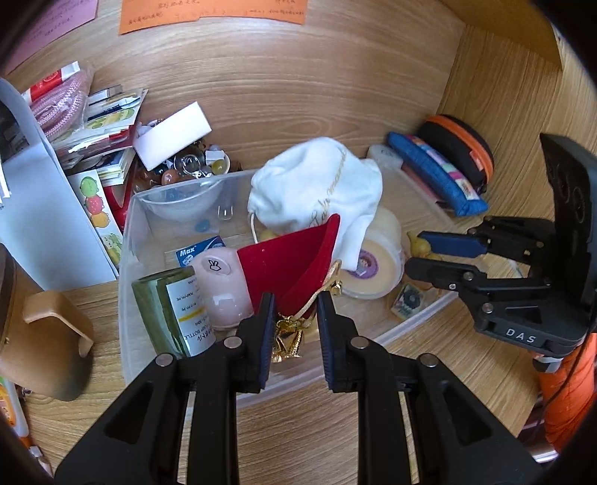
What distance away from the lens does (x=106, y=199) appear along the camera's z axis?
128 millimetres

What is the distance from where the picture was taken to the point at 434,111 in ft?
1.080

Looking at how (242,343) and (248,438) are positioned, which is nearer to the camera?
(242,343)

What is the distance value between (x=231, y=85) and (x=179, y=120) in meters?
0.086

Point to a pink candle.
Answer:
(220, 287)

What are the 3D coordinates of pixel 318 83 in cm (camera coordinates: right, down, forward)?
(2.4, -19.6, 23.3)

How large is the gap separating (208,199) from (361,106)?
0.825 feet

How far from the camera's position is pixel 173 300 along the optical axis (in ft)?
0.313

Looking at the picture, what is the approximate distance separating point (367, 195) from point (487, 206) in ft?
1.000

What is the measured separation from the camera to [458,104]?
28.2cm

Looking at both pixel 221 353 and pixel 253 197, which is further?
pixel 253 197

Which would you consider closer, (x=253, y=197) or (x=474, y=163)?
(x=253, y=197)

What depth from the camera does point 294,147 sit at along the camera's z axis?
0.147m

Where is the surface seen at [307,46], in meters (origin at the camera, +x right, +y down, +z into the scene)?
(0.010, -0.222, 0.189)

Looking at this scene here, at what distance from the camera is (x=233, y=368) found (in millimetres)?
68

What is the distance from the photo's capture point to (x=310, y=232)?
0.433 feet

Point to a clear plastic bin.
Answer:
[127, 299]

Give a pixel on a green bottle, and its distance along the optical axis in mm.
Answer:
[172, 310], 95 mm

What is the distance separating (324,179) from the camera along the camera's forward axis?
0.140 meters

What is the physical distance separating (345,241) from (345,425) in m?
0.130
